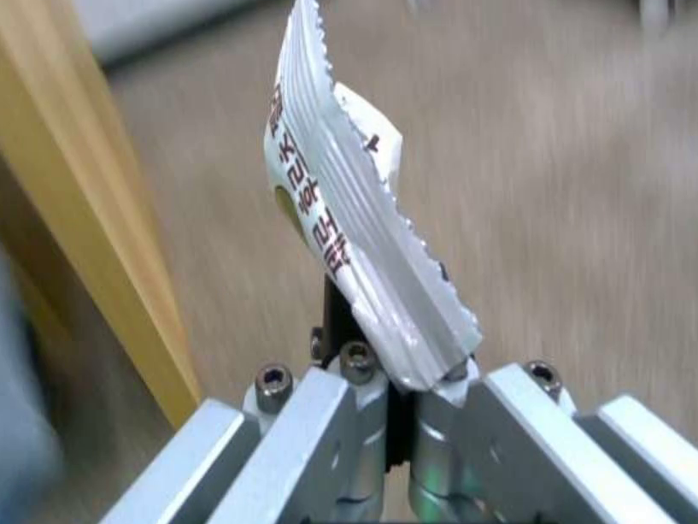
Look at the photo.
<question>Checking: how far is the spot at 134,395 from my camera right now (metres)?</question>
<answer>~0.405 m</answer>
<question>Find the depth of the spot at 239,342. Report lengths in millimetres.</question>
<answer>~419 mm</answer>
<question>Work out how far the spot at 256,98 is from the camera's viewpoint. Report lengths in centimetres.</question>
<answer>~70.1 cm</answer>
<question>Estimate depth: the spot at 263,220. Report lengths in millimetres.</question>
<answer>~517 mm</answer>
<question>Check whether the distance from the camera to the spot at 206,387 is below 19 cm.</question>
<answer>nope</answer>
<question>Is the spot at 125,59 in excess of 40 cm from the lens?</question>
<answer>yep</answer>
